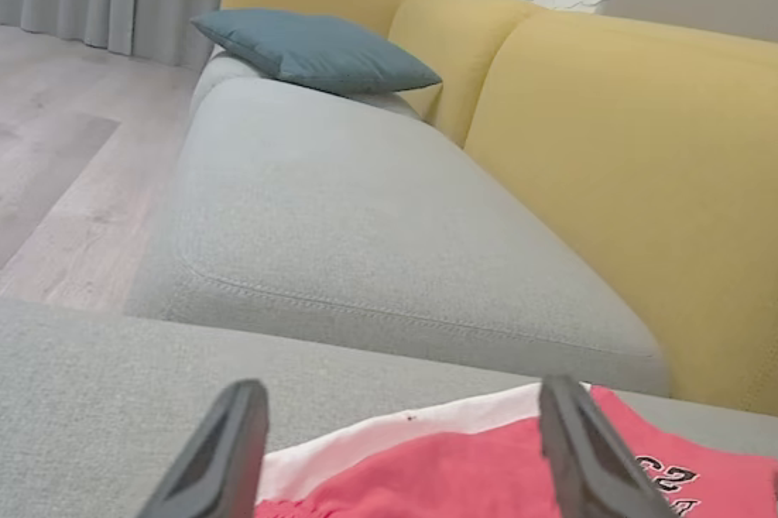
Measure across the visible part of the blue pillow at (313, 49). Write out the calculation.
True size ≈ 65.2 cm
Endpoints: (192, 21), (440, 80)
Size in pixels = √((440 - 192)² + (80 - 21)²) = 255 px
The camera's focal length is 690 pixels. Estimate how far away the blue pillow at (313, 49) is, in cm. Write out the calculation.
Depth = focal length × true size / size in pixels = 690 × 65.2 / 255 = 176.4 cm
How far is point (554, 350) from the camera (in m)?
0.686
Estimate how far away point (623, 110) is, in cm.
101.3
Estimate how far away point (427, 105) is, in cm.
191.0
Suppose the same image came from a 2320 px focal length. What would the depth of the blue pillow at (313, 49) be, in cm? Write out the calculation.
Depth = focal length × true size / size in pixels = 2320 × 65.2 / 255 = 593.2 cm
